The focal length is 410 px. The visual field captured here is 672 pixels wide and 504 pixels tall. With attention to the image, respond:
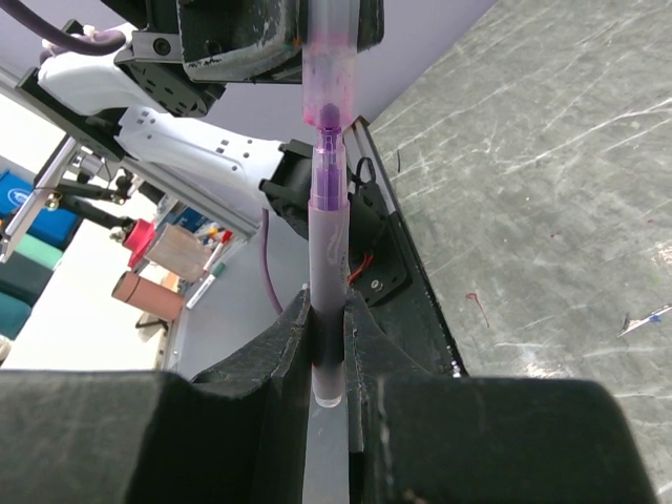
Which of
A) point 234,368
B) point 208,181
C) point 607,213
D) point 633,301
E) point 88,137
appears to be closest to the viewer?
point 234,368

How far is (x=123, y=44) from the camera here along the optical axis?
0.29 metres

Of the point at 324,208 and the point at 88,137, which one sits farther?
the point at 88,137

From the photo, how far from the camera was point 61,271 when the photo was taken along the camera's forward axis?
2.42 metres

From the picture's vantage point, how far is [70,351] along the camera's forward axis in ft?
7.28

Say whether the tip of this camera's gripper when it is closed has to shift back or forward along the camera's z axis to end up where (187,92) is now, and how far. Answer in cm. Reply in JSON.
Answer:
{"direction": "forward", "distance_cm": 11.7}

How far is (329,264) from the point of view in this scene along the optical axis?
116 millimetres

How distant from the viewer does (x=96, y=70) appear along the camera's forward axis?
0.33 meters

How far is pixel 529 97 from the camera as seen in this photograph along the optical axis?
1.444 feet

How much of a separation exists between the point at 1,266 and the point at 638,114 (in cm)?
283.2

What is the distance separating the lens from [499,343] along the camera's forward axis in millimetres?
324

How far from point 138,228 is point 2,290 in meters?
1.52

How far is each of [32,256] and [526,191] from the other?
2.86m

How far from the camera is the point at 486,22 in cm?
58.0

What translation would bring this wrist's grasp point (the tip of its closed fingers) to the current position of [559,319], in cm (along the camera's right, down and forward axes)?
(16.2, 3.2, 15.0)

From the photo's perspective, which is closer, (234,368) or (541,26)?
(234,368)

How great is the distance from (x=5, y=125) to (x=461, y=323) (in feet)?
8.79

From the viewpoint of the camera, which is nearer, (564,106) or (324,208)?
(324,208)

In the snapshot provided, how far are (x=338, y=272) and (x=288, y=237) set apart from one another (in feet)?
1.88

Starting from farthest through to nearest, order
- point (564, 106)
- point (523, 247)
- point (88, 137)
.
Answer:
1. point (88, 137)
2. point (564, 106)
3. point (523, 247)

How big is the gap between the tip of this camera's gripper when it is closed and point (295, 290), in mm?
439

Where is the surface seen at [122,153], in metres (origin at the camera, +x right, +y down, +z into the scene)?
(-0.258, -0.112, 0.476)

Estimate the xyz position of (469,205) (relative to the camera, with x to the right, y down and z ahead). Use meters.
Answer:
(0.129, -0.046, 0.424)

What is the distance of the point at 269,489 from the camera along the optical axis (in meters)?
0.07

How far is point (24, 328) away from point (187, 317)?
1.89 m

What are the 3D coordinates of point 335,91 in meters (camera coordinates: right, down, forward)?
(-0.002, -0.036, 0.095)

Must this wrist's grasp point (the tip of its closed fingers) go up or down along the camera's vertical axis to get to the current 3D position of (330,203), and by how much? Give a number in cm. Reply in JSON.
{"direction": "up", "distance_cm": 3.1}
